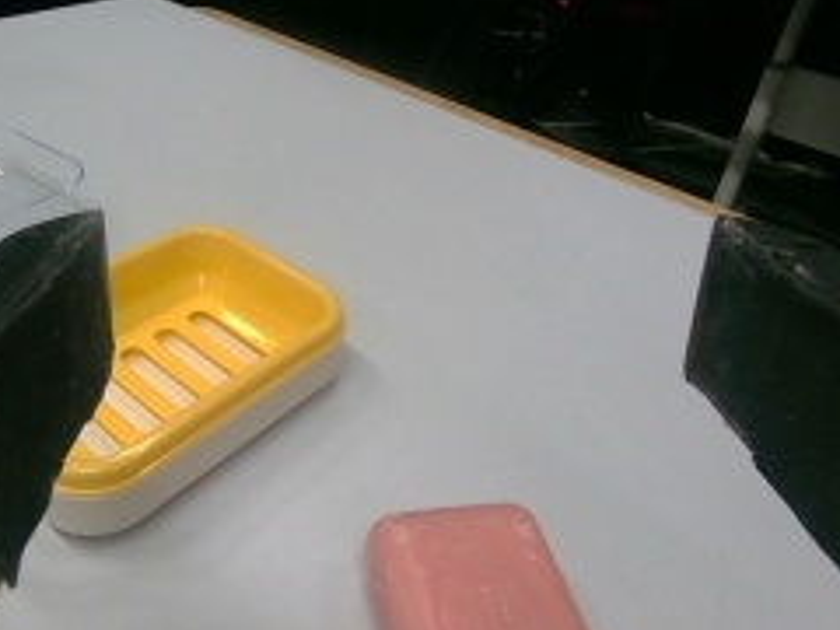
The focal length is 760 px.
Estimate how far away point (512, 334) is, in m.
0.351
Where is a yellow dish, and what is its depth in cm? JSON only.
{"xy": [187, 358], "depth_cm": 30.4}
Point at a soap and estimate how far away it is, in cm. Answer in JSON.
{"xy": [474, 575], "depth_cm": 21.1}
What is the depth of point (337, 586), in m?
0.237
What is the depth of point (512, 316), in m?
0.361
